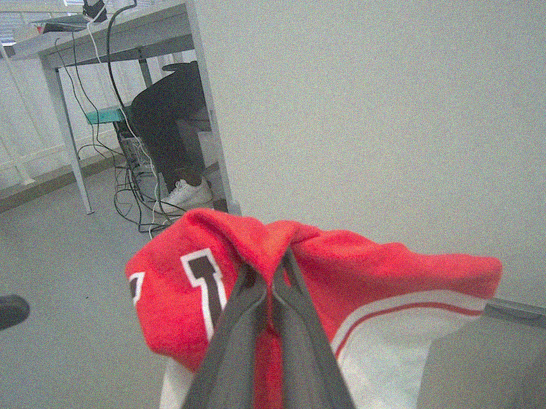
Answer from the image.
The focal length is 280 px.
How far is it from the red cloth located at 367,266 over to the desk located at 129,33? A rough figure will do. ~109 centimetres.
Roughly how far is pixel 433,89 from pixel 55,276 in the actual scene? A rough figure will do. ~134 centimetres.
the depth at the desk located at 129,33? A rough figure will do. ~90 centimetres.
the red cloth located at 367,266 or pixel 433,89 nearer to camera The red cloth located at 367,266.
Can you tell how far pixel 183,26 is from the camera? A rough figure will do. ~79 centimetres.
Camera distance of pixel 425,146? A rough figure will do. ~58 centimetres.
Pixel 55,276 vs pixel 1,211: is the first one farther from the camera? No.
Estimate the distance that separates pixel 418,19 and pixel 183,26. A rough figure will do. ~60 centimetres.
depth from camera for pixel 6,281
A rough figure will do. ~103 centimetres.
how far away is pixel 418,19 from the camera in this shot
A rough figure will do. ~50 centimetres.
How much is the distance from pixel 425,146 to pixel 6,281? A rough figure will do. ~151 centimetres.
